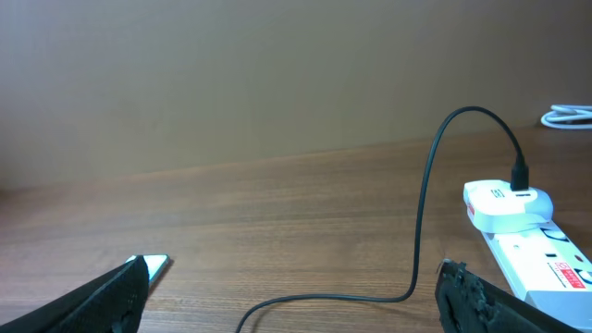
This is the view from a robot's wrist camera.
Relative to the camera, the point at (548, 217) sits at a depth of 0.285 metres.
In terms of distance to the camera, between the point at (568, 219) and the point at (540, 101) the larger belongs to the point at (540, 101).
In camera coordinates, the socket seen at (527, 250) has a depth of 0.273 metres.
The distance separating the charger seen at (509, 207) and the point at (252, 259) is roughly 0.284 metres.
